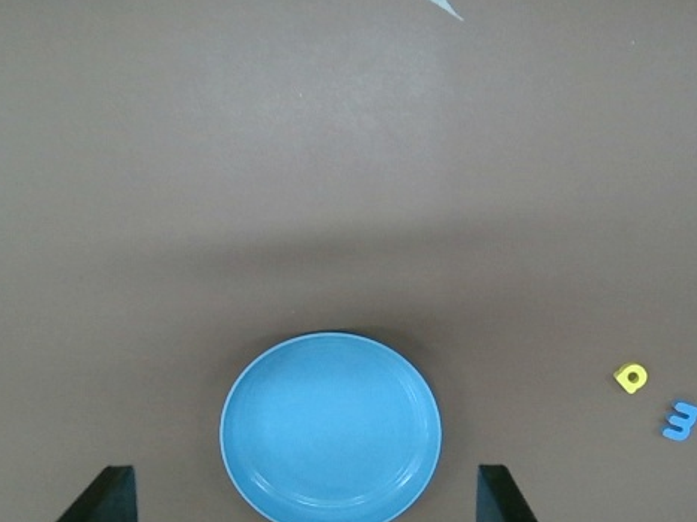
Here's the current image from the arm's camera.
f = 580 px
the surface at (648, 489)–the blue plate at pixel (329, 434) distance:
314 mm
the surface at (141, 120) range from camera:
491 mm
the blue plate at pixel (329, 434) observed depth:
536 mm
